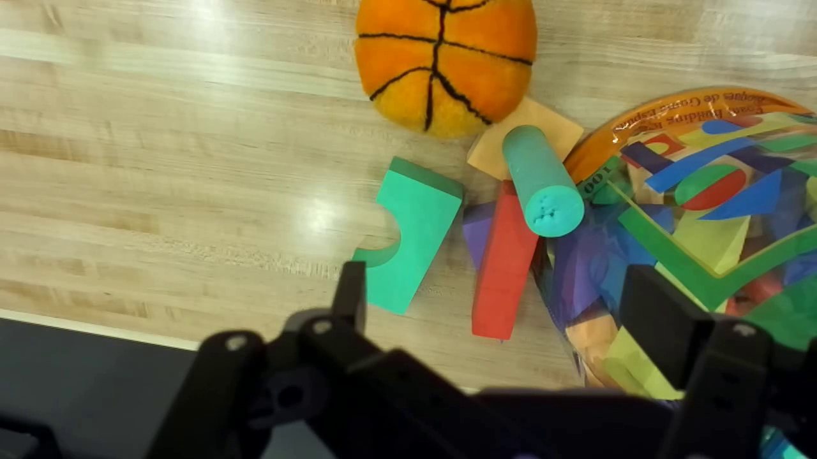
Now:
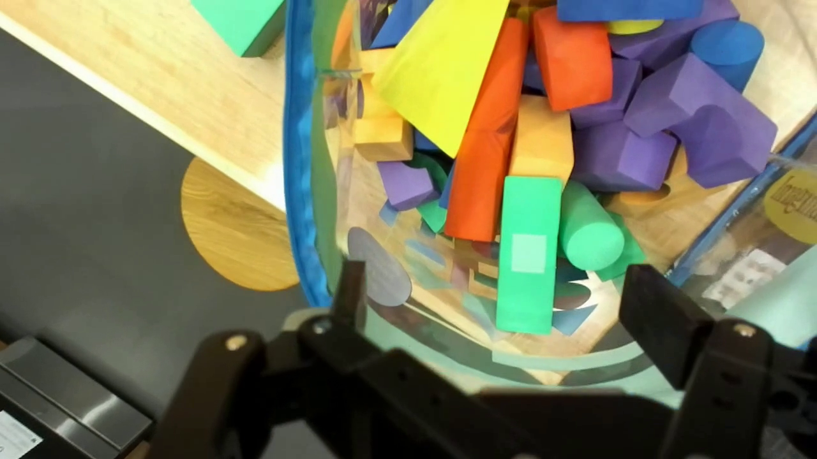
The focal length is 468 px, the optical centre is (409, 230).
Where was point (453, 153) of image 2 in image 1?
hidden
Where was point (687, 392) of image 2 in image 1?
on the gripper
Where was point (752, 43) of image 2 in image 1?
out of view
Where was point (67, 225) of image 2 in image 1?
[173, 376]
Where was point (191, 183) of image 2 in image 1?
hidden
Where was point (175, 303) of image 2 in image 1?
hidden
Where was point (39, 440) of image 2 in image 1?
out of view
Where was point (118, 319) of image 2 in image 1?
hidden
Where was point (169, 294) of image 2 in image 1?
hidden
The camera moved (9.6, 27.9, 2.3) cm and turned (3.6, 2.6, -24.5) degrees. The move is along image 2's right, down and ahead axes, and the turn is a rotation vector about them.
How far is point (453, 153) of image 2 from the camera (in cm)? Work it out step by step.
In image 1: hidden, so can't triangulate
Depth ≈ 33.0 cm
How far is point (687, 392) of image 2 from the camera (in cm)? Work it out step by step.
In image 1: it moves with the camera, so can't triangulate
Depth ≈ 8.7 cm
